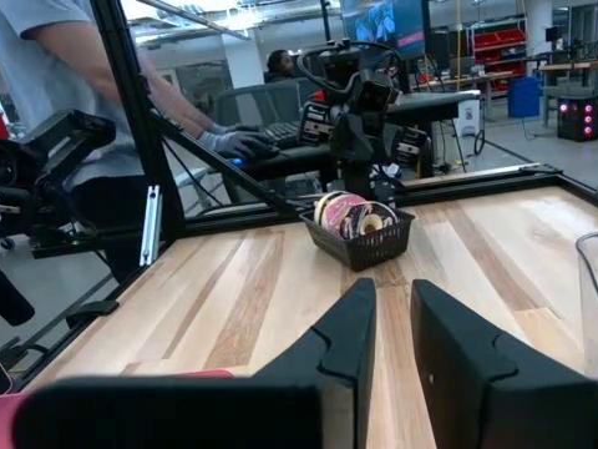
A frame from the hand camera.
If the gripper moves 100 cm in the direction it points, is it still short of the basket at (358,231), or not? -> no
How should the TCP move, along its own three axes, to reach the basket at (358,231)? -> left 0.8 cm, down 14.6 cm and forward 42.3 cm
